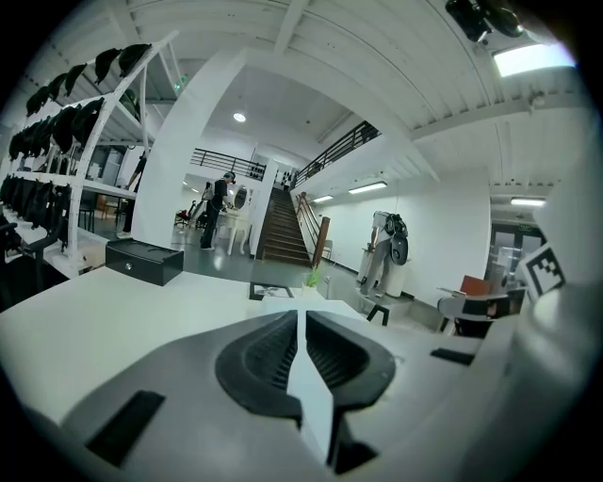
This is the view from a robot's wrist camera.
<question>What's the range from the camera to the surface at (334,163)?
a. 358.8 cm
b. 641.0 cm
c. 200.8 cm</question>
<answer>a.</answer>
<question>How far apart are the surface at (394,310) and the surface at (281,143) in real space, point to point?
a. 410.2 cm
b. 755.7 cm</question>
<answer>b.</answer>
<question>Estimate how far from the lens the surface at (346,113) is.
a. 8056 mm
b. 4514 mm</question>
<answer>b.</answer>
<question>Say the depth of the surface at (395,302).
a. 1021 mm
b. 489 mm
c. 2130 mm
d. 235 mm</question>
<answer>c.</answer>
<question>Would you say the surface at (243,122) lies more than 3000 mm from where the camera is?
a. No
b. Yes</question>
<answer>b.</answer>
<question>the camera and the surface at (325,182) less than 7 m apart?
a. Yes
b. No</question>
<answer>a.</answer>
